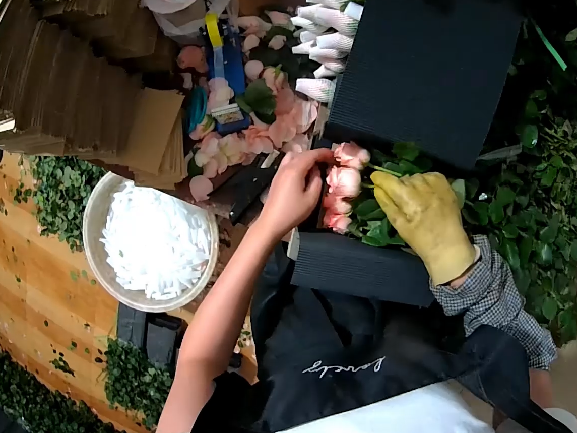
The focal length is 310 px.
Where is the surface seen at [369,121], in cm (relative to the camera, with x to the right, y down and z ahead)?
(9.6, -11.7, 35.4)

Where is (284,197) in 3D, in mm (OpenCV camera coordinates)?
(-6, -26, 425)

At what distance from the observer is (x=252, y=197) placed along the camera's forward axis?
55.0cm

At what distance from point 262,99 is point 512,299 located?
0.483 meters

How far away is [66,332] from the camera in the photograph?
4.962ft

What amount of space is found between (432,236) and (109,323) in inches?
70.23

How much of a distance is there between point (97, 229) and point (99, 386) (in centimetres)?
116.7

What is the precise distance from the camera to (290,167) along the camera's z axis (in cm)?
43.2

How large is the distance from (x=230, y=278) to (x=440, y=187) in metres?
0.295

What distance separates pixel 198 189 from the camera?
1.801 feet

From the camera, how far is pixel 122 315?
1.357m

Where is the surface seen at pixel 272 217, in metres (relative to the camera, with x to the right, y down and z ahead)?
(-0.022, 0.001, 0.425)

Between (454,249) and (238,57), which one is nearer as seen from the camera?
(454,249)

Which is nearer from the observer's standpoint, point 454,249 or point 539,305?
point 454,249

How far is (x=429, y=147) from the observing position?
366 millimetres

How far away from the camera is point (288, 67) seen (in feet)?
1.710

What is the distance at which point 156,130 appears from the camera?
1.591ft

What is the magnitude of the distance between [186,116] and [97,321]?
1.563m

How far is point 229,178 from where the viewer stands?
55.5 centimetres

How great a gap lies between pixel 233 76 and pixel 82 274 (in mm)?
1620
